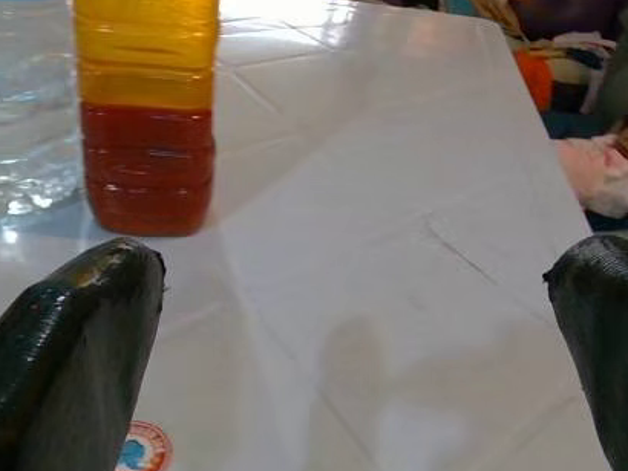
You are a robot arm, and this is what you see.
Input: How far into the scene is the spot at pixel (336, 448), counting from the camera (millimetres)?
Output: Relative to the camera, the spot at pixel (336, 448) sits at a depth of 197 mm.
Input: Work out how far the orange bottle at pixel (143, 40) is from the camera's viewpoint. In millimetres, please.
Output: The distance between the camera and the orange bottle at pixel (143, 40) comes out to 231 mm.
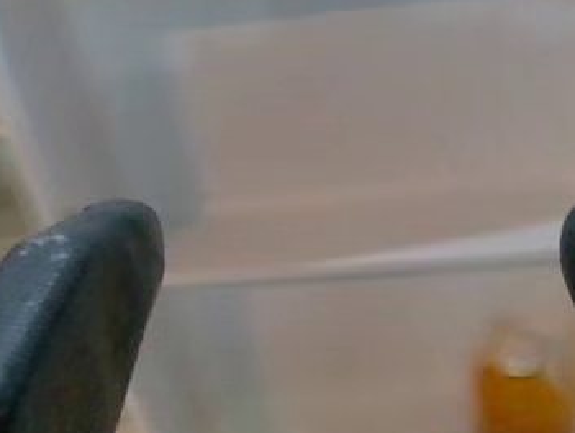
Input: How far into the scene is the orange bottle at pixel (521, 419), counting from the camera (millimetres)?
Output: Relative to the camera, the orange bottle at pixel (521, 419) sits at a depth of 516 mm.
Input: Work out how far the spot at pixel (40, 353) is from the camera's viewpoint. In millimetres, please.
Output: The distance between the camera and the spot at pixel (40, 353) comes out to 65 mm.
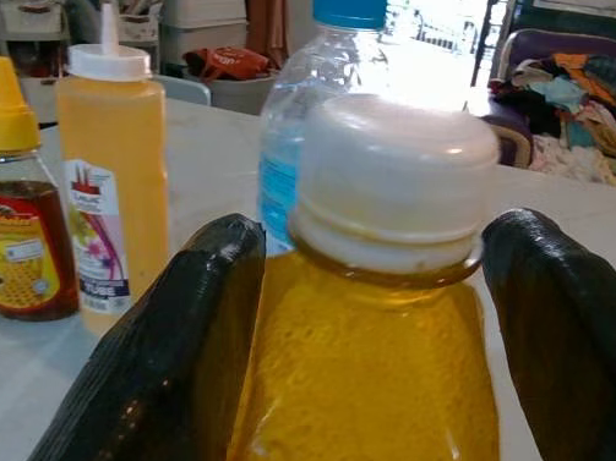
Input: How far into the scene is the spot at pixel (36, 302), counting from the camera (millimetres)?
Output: Relative to the camera, the spot at pixel (36, 302) sits at a depth of 310 mm.
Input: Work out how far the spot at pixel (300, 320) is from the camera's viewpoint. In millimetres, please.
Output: The distance between the camera and the spot at pixel (300, 320) comes out to 83 mm.
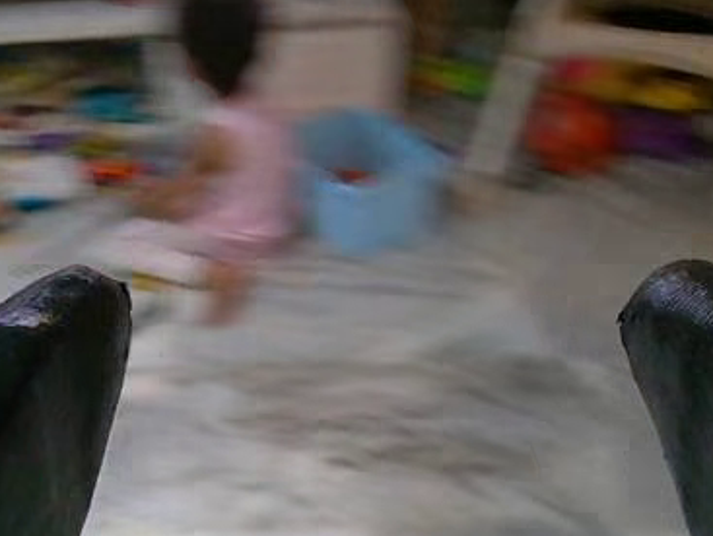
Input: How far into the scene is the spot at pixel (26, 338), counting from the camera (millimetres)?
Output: Relative to the camera, the spot at pixel (26, 338) sits at a depth of 75 mm.
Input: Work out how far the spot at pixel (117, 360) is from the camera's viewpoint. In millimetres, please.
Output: The distance between the camera and the spot at pixel (117, 360) comes out to 100 mm.
